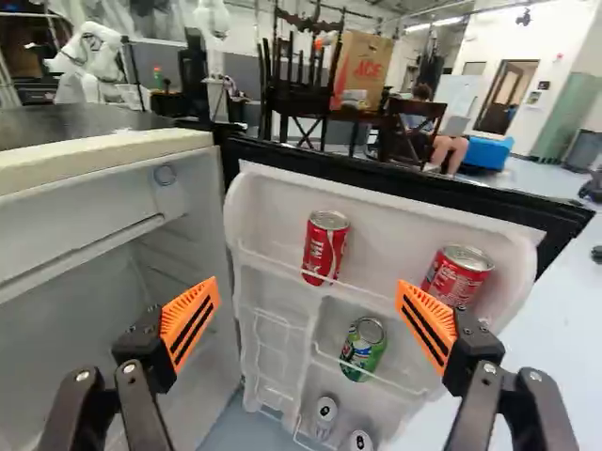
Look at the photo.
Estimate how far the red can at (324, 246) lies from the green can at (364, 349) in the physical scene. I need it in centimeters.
About 19.6 cm
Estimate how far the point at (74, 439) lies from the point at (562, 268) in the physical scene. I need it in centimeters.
About 252.8 cm
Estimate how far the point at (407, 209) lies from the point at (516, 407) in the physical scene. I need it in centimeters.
About 21.8 cm
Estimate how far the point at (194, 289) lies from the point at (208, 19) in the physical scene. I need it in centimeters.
About 201.1 cm
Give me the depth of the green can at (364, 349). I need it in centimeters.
About 36.4 cm
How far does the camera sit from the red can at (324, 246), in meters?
About 0.295 m
